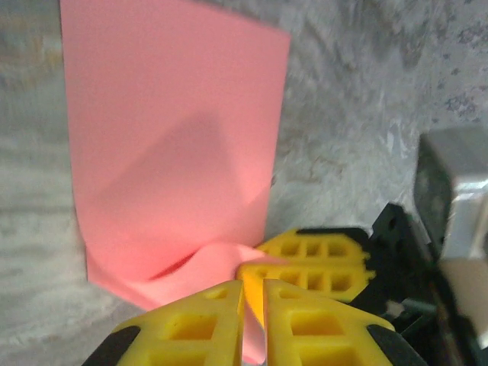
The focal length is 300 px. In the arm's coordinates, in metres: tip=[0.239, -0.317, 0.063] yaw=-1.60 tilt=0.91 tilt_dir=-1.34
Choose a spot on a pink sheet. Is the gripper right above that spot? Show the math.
Pink sheet: pixel (175, 81)
Spot straight below the gripper: (160, 251)
Offset right in the image ~ 0.011 m
Offset up in the image ~ 0.066 m
Image right, in the arm's axes = (cos(yaw), sin(yaw)) = (cos(-1.60), sin(-1.60)) = (-0.029, -1.000)
Image up, in the arm's axes = (-sin(yaw), cos(yaw)) = (1.000, -0.029)
Move = offset right * image right + offset up * image up = 0.011 * (-0.029, -1.000) + 0.066 * (1.000, -0.029) = (0.066, -0.013) m
New position = tip + move = (0.239, -0.317) + (0.066, -0.013) = (0.305, -0.330) m
Length of the move = sqrt(0.066**2 + (-0.013)**2) = 0.067 m
Lined up (within 0.02 m)? 0.067 >= 0.02, so no
